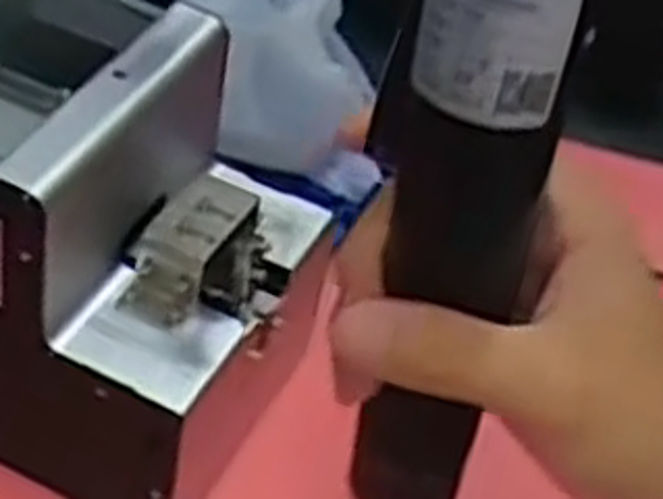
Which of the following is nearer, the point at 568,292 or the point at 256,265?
the point at 568,292

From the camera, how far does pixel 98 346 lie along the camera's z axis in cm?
44.9

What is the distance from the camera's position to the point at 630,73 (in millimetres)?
762

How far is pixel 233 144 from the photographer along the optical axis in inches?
23.71

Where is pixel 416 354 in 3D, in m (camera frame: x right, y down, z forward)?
(0.021, 0.026, 0.341)

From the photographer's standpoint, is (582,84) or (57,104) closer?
(57,104)

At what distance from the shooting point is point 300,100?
0.593 metres

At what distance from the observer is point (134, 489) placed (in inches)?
18.70

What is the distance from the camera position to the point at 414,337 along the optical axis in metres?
0.340

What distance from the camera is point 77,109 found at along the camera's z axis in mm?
448

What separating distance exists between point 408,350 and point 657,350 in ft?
0.229

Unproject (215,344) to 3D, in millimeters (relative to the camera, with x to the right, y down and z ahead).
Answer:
(-40, 33, 461)

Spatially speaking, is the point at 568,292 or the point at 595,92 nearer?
the point at 568,292

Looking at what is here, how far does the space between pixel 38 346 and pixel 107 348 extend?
23 millimetres

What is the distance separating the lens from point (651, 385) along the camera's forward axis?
358mm

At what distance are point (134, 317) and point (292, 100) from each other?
16.9cm

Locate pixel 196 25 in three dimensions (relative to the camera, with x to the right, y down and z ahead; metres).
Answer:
(-0.049, -0.081, 0.485)

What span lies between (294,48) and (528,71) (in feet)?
0.963

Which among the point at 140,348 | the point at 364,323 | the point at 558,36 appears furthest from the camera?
the point at 140,348

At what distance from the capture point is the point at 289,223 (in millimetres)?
519

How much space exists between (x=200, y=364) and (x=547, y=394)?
0.483ft

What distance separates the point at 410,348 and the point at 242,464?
16.8 cm

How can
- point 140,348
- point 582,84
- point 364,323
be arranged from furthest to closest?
1. point 582,84
2. point 140,348
3. point 364,323
